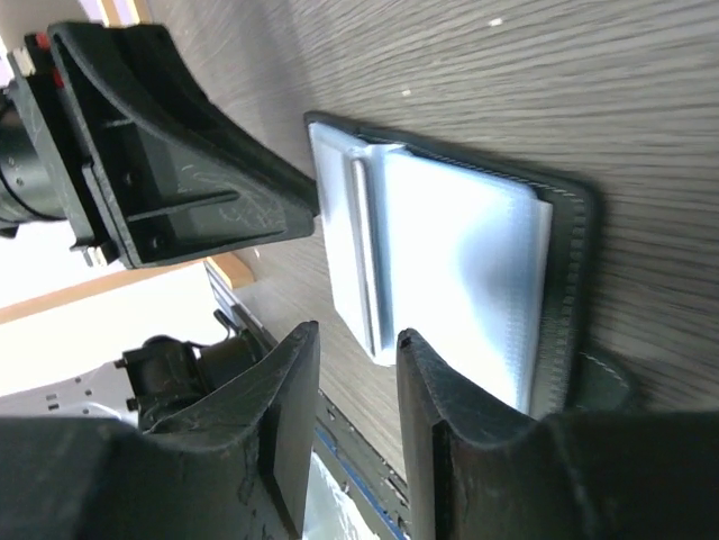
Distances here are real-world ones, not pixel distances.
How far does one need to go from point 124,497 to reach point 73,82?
0.20 metres

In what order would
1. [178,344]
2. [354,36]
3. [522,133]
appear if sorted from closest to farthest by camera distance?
[522,133] → [354,36] → [178,344]

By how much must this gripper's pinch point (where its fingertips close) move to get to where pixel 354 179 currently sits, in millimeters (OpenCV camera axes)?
(-1, -53, 29)

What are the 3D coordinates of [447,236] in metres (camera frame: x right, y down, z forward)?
(0.027, -0.010, 0.150)

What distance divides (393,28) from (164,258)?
0.14 metres

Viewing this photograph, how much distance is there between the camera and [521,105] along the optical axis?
0.377 feet

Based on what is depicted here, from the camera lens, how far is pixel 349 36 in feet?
0.57

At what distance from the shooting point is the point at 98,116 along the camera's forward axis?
19.4 cm

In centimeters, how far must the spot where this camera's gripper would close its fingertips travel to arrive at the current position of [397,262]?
4.3

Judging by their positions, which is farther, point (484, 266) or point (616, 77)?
point (484, 266)

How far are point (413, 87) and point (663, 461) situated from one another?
138 millimetres

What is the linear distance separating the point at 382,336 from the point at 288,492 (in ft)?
0.39

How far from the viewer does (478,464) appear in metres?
0.05

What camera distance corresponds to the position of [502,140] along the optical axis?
124 millimetres

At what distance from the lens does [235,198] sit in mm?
210

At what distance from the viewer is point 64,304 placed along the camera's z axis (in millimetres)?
524

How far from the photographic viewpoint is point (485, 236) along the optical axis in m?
0.13

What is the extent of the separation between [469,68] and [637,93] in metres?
0.05

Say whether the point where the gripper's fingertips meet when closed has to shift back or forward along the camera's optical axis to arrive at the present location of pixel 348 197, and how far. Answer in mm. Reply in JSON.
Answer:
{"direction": "forward", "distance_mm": 39}

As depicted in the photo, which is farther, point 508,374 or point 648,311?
point 508,374

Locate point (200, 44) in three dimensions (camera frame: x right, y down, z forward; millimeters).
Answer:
(-120, -170, 369)

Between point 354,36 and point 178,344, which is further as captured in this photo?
point 178,344

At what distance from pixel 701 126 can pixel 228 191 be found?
172mm

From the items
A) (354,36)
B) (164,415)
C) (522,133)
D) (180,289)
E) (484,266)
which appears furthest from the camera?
(180,289)

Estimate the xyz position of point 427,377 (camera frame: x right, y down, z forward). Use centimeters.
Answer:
(1.4, 2.1, 9.6)

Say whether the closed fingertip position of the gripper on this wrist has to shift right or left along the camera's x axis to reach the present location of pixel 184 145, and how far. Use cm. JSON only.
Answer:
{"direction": "left", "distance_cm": 6.9}

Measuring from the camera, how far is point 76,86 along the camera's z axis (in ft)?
0.61
